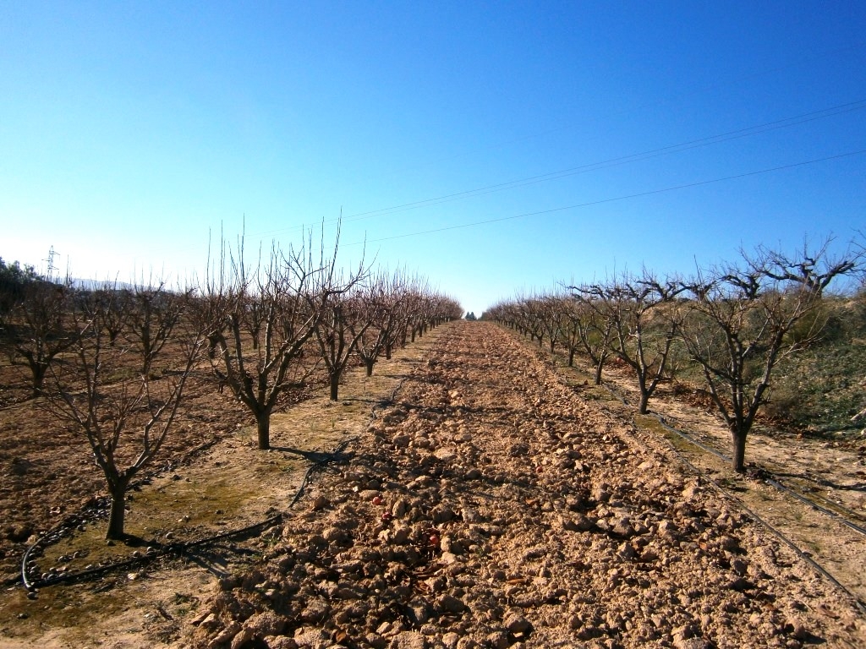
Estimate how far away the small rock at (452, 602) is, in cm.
375.0
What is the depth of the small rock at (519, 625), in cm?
351.0
